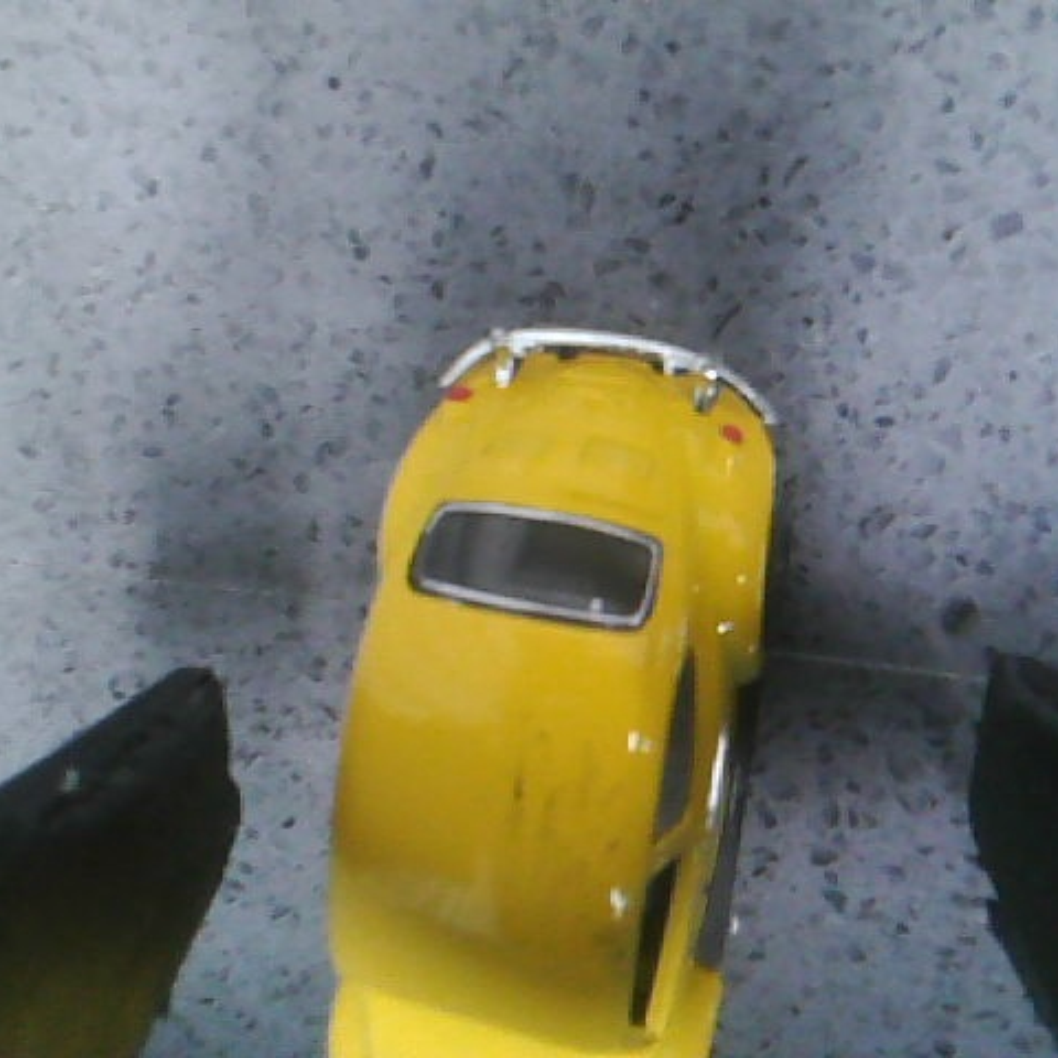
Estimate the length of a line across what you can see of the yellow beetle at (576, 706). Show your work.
Physical span ≈ 4.2 cm
Opposite edges: (353, 682), (738, 725)
Span in the image = √((738 - 353)² + (725 - 682)²) = 387 px
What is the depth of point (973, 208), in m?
0.122
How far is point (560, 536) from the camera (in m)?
0.105
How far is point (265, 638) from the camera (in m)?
0.153
